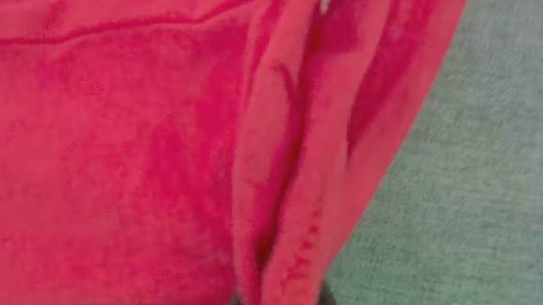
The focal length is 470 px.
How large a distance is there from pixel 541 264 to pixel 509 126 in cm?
3.5

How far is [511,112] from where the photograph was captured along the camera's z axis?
0.117m

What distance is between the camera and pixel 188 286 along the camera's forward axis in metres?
0.114

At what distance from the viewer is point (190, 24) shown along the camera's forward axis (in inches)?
4.64

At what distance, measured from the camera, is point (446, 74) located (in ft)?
0.392

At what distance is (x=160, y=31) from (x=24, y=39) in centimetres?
3.7

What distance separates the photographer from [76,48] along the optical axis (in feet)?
0.409

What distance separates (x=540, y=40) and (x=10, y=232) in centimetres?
14.7

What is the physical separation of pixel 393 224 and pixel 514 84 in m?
0.045

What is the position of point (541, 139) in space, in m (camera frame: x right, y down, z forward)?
(0.066, -0.003, 0.116)

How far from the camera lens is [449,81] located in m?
0.119

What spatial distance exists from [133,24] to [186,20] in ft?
0.046

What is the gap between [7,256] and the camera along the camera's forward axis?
12.6 cm

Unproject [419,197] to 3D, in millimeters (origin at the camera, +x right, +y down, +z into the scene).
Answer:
(37, 11, 118)

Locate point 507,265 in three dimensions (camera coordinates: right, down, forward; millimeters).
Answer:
(59, 28, 114)

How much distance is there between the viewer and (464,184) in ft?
0.383

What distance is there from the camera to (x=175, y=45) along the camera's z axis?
120 mm
